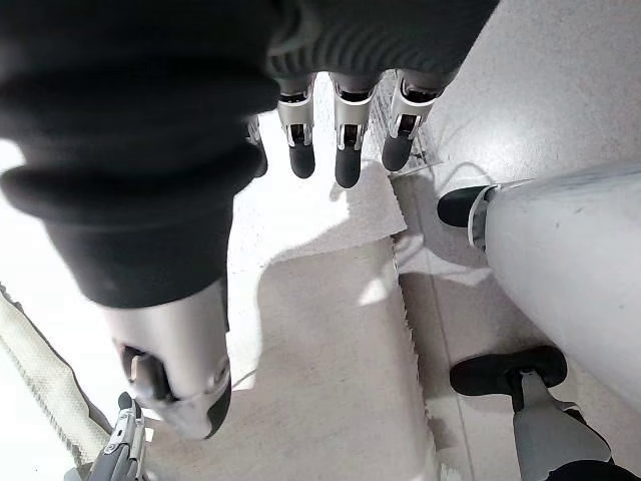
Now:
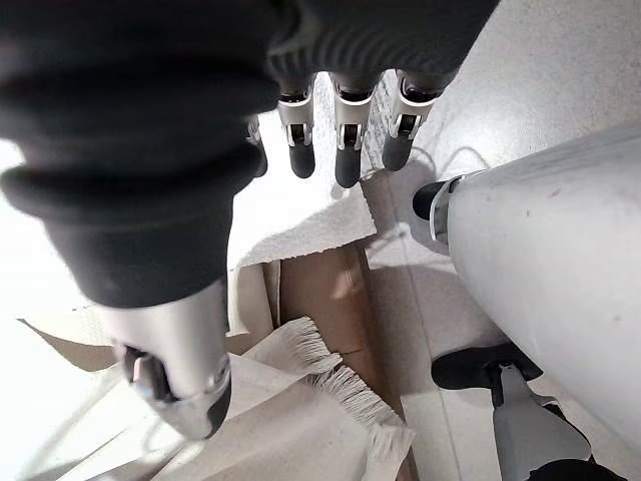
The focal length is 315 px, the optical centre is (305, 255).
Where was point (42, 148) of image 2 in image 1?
on the gripper
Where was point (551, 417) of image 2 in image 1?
[572, 421]
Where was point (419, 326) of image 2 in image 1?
[439, 330]
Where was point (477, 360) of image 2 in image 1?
[497, 366]
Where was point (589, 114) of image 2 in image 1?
[617, 126]
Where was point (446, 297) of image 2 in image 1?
[467, 302]
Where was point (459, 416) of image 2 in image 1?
[476, 422]
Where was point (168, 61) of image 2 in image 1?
on the gripper
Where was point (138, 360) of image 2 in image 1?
on the gripper
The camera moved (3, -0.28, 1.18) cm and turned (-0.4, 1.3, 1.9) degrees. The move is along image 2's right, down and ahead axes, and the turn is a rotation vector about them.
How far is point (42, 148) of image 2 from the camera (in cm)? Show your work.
Match in image 1: it moves with the camera, so can't triangulate
Estimated depth ≈ 4.6 cm
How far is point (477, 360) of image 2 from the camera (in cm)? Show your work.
Match in image 1: (497, 366)
Lens distortion: small
With the camera's turn undone = (497, 366) rotated by (0.4, -1.3, -1.9) degrees = (490, 356)
Shift in x = 490 − 477 = 13 px
Pixels from centre = 490 − 305 = 185 px
Depth = (focal length × move right − pixels from centre × move ahead) / shift = (315 × 3 − 185 × 1.18) / 13 = (945 − 218.3) / 13 = 726.7 / 13 = 55.9 cm
